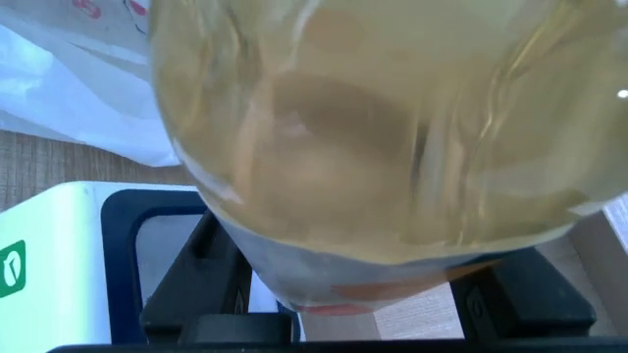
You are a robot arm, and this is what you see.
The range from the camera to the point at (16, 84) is 11.1 centimetres.
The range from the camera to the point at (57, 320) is 10.3 centimetres.
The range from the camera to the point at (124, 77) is 21.1 centimetres.
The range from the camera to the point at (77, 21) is 20.1 centimetres.
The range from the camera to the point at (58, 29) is 19.0 centimetres.
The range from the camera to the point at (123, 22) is 23.1 centimetres.
